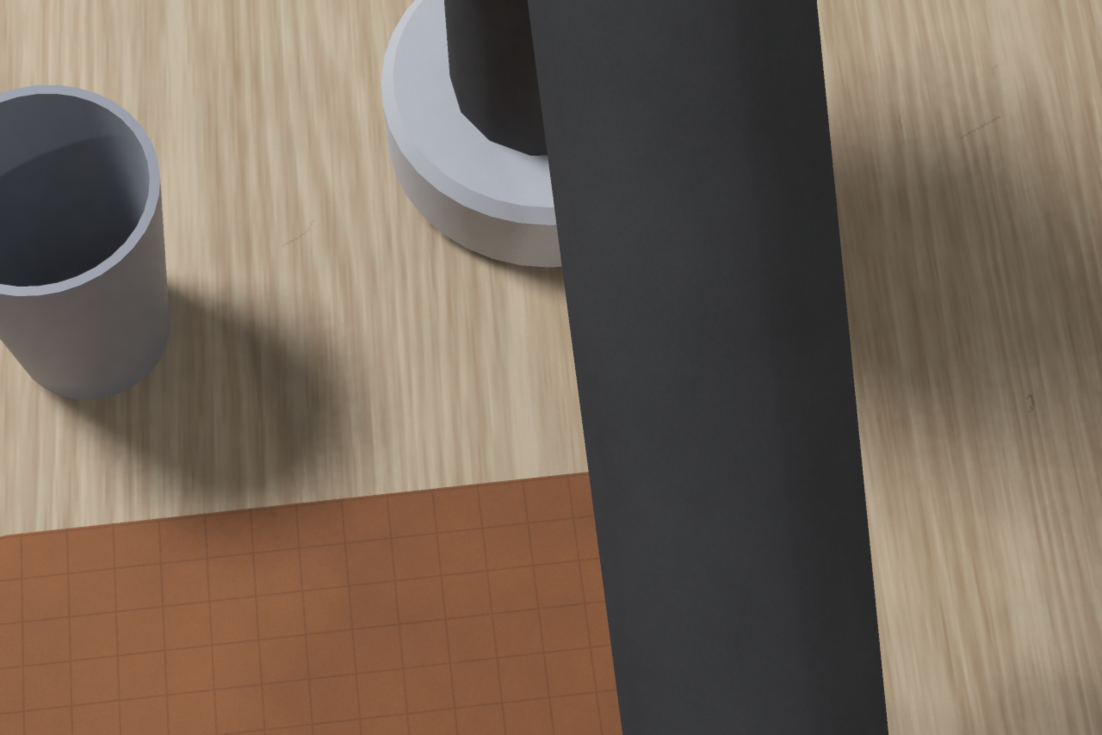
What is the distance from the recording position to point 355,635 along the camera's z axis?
688 mm

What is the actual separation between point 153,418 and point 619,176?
279 millimetres

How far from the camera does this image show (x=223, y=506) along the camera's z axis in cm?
70.7

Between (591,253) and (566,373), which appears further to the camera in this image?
(566,373)

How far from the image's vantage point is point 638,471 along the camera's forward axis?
50.6 centimetres

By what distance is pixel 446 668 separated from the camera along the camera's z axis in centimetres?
68.3

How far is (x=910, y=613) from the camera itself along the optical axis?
2.267 ft

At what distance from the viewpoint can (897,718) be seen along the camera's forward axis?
67.7 cm

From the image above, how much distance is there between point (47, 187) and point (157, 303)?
0.050m

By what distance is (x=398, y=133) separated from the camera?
729 mm

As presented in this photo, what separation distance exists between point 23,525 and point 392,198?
159mm

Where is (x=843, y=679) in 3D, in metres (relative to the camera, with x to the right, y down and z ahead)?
(0.066, 0.070, 0.517)

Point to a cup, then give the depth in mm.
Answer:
(70, 227), 723 mm

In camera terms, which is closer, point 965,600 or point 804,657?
point 804,657

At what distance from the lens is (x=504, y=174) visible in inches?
28.32

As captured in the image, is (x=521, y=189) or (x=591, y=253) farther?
(x=521, y=189)

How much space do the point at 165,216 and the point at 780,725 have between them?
32.5 cm

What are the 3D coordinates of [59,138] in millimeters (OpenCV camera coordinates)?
(-146, -68, 687)
